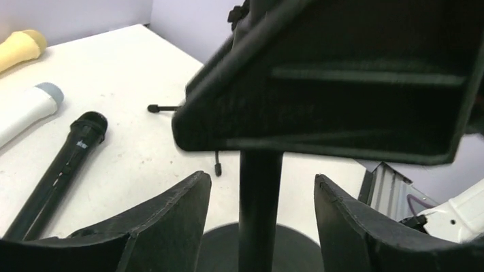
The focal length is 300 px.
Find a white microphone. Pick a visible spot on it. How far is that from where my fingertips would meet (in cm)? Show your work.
Where the fingertips would meet: pixel (260, 178), depth ≈ 14.9 cm
White microphone: pixel (37, 104), depth ≈ 44.5 cm
Forward = object depth − fingertip depth = 44.5 − 14.9 = 29.6 cm
Right of the fingertips ≈ -35.2 cm
Down from the fingertips ≈ -7.9 cm
Total distance = √(forward² + right² + down²) = √(29.6² + (-35.2)² + (-7.9)²) = 46.7 cm
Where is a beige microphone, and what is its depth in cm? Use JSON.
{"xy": [22, 47], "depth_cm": 51.3}
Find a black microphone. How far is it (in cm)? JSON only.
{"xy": [88, 127], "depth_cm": 44.4}
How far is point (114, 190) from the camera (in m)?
0.440
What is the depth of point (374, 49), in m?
0.078
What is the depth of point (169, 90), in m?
0.642
